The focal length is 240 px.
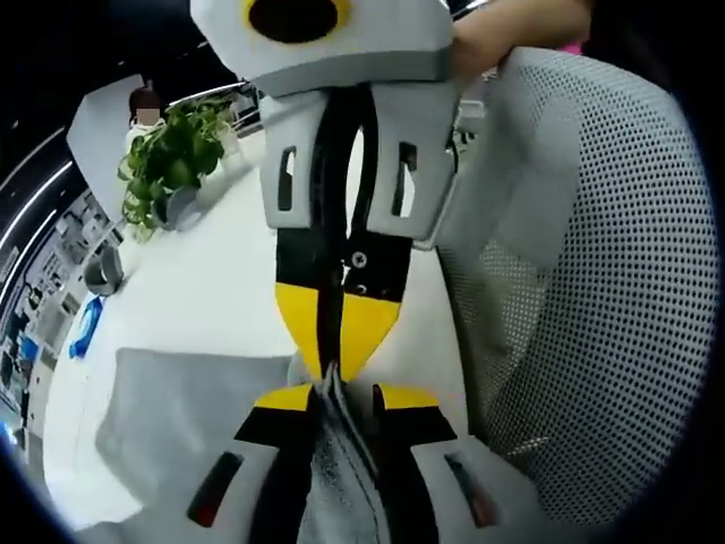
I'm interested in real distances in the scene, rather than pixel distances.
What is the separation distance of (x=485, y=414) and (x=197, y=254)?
419 mm

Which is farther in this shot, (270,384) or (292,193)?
(270,384)

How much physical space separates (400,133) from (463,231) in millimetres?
139

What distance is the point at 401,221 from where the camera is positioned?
0.079 metres

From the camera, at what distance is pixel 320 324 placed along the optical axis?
10.0 centimetres

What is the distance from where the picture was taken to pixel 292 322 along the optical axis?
0.333 feet

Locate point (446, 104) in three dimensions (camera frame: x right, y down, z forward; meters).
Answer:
(0.032, -0.060, 0.064)

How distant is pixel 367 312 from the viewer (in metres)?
0.088

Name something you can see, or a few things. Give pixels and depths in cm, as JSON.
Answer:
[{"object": "grey towel", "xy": [181, 396], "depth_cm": 16.0}]

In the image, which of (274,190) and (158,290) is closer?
(274,190)

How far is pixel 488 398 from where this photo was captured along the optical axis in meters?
0.118

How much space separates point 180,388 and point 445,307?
25.0cm

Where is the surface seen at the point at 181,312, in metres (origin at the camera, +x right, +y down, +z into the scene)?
(-0.218, 0.046, 0.243)

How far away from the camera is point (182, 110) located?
1.277 ft

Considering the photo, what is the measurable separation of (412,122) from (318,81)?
0.039 metres

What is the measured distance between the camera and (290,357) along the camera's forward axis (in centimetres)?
17.1

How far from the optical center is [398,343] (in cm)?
16.2
